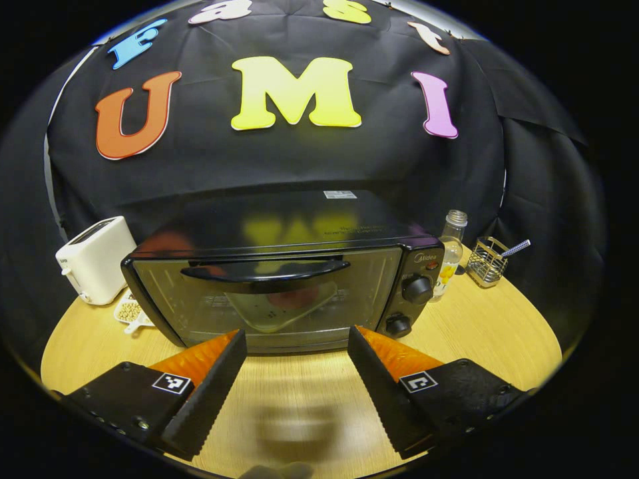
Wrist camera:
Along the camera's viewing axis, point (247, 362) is 226 mm out.
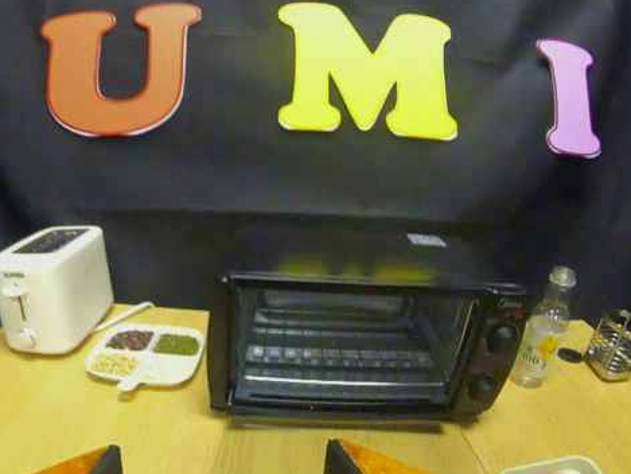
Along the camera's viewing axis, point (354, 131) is 742 mm out.
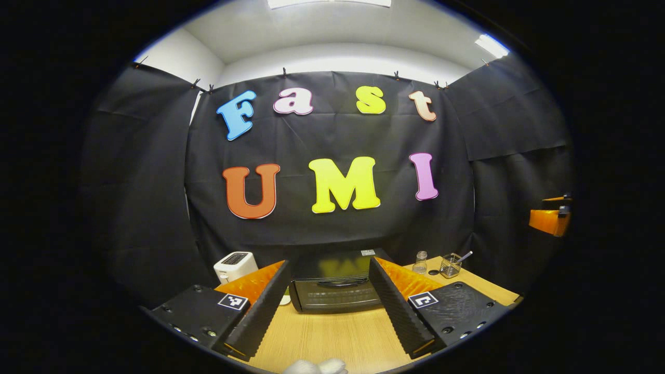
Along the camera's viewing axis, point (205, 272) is 595 mm out.
